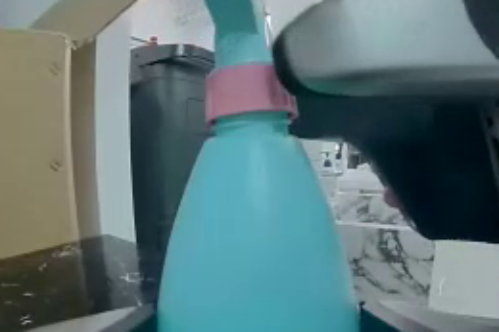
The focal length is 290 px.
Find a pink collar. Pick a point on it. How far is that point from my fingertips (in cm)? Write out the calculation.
Where the fingertips would meet: at (272, 302), depth ≈ 11.0 cm
Pink collar: at (246, 93), depth ≈ 6.2 cm
Ahead = object depth - fingertip depth = 6.2 - 11.0 = -4.8 cm
Right of the fingertips ≈ -0.9 cm
Down from the fingertips ≈ -7.0 cm
Straight-line distance = sqrt(ahead^2 + right^2 + down^2) = sqrt((-4.8)^2 + (-0.9)^2 + (-7.0)^2) = 8.5 cm
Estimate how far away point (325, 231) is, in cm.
6.0
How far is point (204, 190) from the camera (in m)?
0.06
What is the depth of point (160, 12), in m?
5.61
